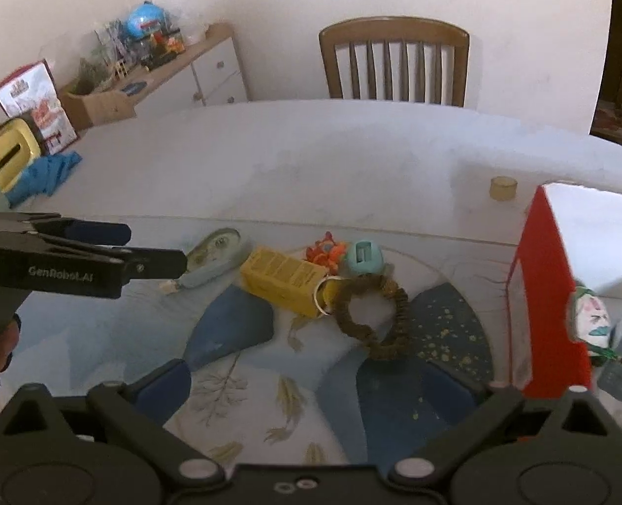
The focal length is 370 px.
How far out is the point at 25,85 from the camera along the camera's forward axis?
0.560 m

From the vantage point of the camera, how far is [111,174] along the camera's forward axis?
0.542 meters

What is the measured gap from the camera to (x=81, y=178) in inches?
22.07

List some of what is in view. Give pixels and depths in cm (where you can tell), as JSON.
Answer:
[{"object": "patterned blue mat", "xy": [237, 326], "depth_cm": 30.0}, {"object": "braided ring", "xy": [373, 319]}, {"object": "green-capped plush", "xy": [589, 314], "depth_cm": 20.3}, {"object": "yellow box", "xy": [281, 277], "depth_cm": 28.9}, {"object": "red-sided box", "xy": [547, 287], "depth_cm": 18.4}, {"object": "dispenser", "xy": [212, 257], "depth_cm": 34.3}]

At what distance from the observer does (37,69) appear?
0.551 meters

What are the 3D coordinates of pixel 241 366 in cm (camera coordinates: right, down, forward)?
(-5.4, 8.8, 27.3)

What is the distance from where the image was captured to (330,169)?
436 millimetres

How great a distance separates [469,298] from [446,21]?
104.8cm

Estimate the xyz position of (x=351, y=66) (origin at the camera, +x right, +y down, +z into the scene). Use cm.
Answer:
(12.9, -59.9, 106.9)

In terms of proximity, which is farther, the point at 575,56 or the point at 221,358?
the point at 575,56

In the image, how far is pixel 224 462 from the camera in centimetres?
22.0

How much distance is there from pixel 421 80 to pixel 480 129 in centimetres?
71.7

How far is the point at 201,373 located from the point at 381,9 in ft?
3.767

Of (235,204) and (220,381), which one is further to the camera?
(235,204)

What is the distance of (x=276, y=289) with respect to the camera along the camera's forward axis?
0.952 feet

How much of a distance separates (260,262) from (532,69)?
119.0 centimetres

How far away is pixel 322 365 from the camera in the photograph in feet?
0.867

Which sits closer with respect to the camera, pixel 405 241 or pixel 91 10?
pixel 405 241
